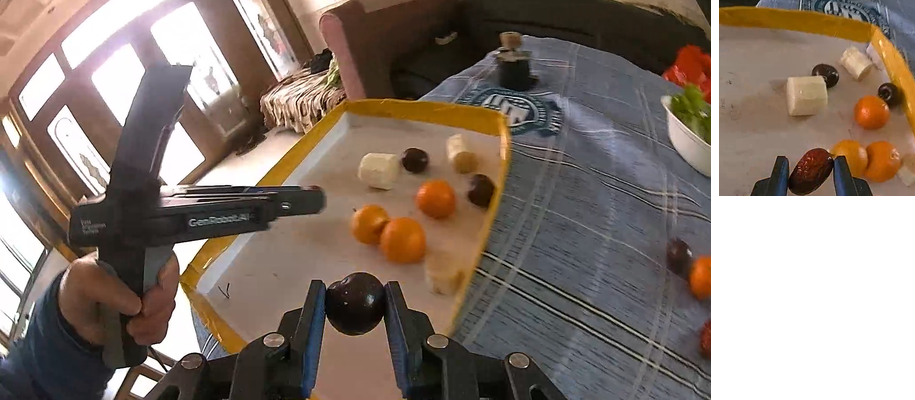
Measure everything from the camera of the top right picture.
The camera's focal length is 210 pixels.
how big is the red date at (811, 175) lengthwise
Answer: 31 millimeters
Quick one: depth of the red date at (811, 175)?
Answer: 113 millimeters
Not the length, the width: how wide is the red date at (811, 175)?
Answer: 19 millimeters
